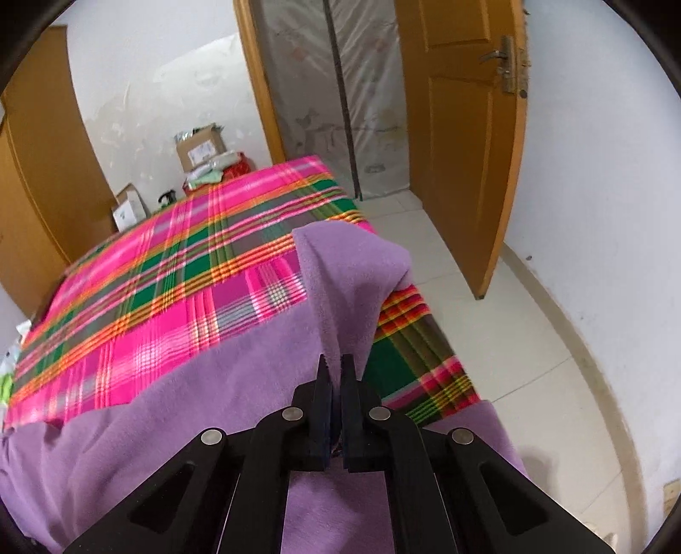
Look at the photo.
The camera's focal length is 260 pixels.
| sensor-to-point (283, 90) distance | 110.6 centimeters. |
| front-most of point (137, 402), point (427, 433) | Point (427, 433). |
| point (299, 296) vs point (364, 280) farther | Point (299, 296). |
